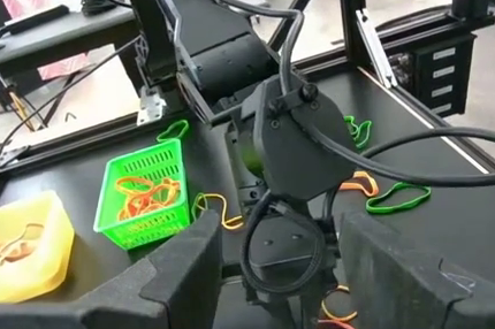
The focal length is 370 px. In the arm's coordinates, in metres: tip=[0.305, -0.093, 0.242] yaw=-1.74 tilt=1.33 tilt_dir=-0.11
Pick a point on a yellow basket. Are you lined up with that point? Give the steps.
Yellow basket: at (23, 278)
Where the gripper would land if lowered vertically: below the image
Gap right in the image: about -0.326 m
Gap up in the image: about 0.196 m
Image right, in the arm's axes = (cos(yaw), sin(yaw)) = (cos(-1.74), sin(-1.74)) = (-0.168, -0.986)
Image up, in the arm's axes = (-sin(yaw), cos(yaw)) = (0.986, -0.168)
Move = gap right * image right + gap up * image up = -0.326 * (-0.168, -0.986) + 0.196 * (0.986, -0.168) = (0.248, 0.289) m
New position = tip + move = (0.305, -0.093) + (0.248, 0.289) = (0.553, 0.196) m
Length of the move = sqrt(0.248^2 + 0.289^2) = 0.381 m
Lined up (within 0.02 m)? 0.381 >= 0.02, so no
